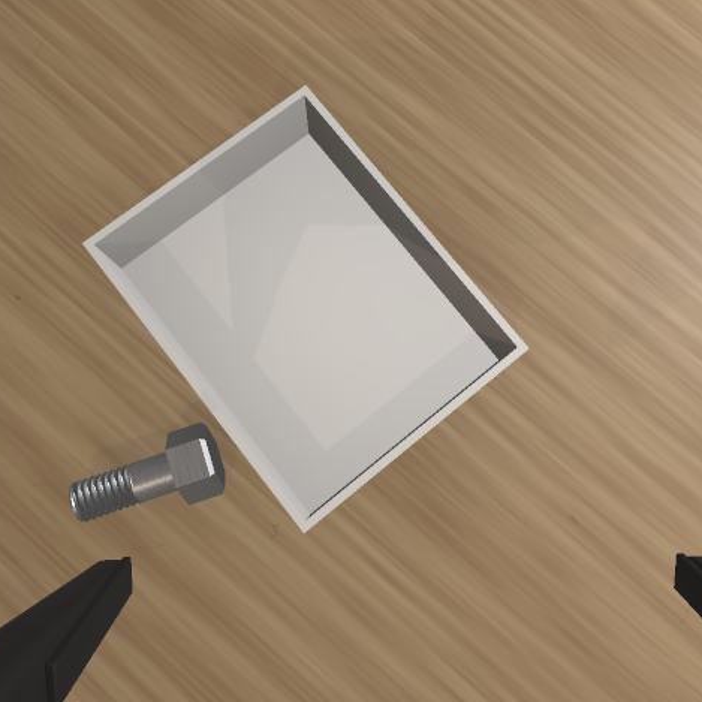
[request] Does the bolt appear on the left or right relative to the tool tip?
[reply] Left.
[request] On which side, left or right, of the fingers is the tray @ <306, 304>?
[reply] Left.
[request] What left/right and up/down correction puts point <606, 53> dead ahead of the jaws (m)?
[reply] Right 0.077 m and up 0.127 m.
[request] What is the fingertip distance to point <259, 669> (m)?
[reply] 0.090 m.
